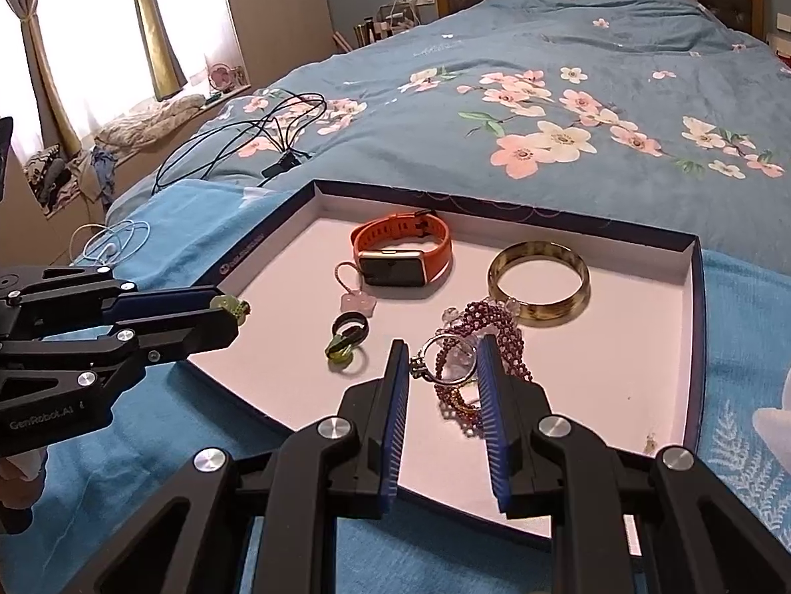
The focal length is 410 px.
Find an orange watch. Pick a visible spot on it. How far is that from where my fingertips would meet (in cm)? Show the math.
Where the fingertips would meet: pixel (443, 364), depth ~ 12.9 cm
Orange watch: pixel (399, 266), depth ~ 24.9 cm
Forward = object depth - fingertip depth = 24.9 - 12.9 = 12.0 cm
Right of the fingertips ~ -2.6 cm
Down from the fingertips ~ -2.7 cm
Straight-line distance = sqrt(forward**2 + right**2 + down**2) = sqrt(12.0**2 + (-2.6)**2 + (-2.7)**2) = 12.6 cm
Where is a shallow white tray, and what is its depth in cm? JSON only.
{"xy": [621, 368], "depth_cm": 18.9}
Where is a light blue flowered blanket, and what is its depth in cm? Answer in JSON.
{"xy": [603, 104], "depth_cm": 67.9}
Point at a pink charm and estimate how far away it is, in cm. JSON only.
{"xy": [362, 302], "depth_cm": 24.4}
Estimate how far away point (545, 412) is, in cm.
8.9
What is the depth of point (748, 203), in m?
0.401
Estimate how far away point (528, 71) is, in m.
0.747
